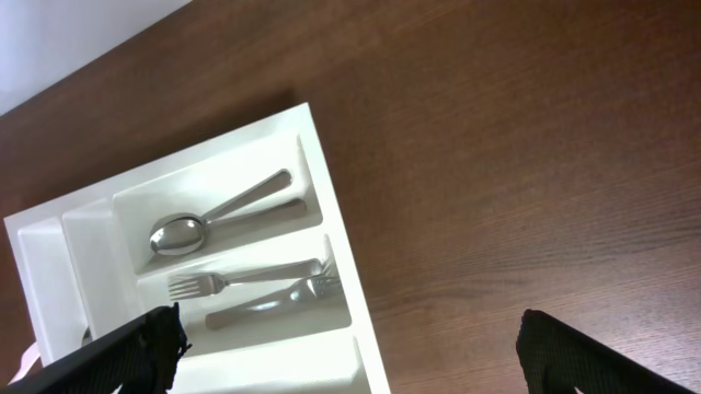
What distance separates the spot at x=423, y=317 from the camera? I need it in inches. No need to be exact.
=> ~15 in
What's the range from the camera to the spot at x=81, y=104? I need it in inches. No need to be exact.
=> ~19 in
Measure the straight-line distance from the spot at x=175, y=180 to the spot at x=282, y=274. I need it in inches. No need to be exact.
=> ~6 in
